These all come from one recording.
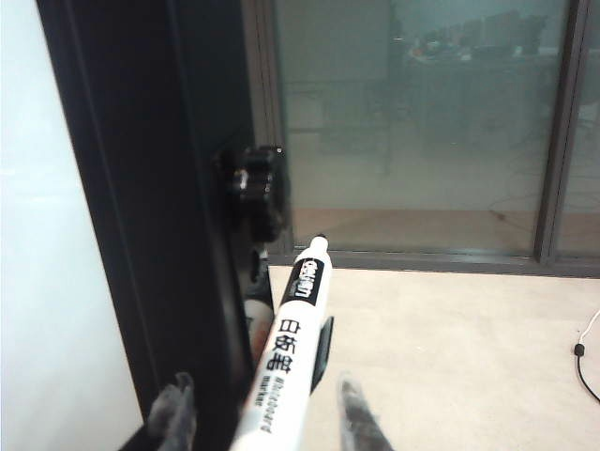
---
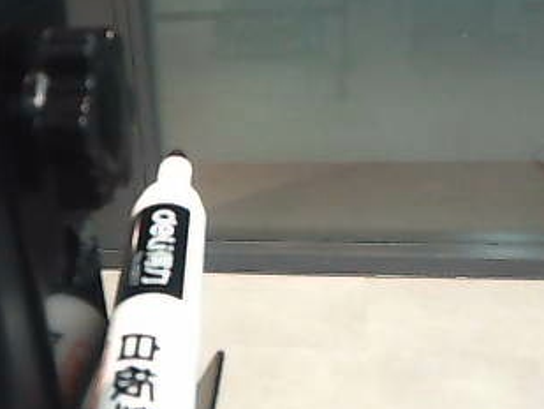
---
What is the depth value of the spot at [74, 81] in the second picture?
roughly 3.8 in
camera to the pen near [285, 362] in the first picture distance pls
roughly 4.5 in
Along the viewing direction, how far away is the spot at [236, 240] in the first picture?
roughly 4.1 in
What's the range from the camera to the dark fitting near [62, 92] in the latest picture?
roughly 3.8 in
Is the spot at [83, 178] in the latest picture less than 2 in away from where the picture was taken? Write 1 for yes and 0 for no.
0
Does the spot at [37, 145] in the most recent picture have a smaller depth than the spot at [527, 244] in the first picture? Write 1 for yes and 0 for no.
1
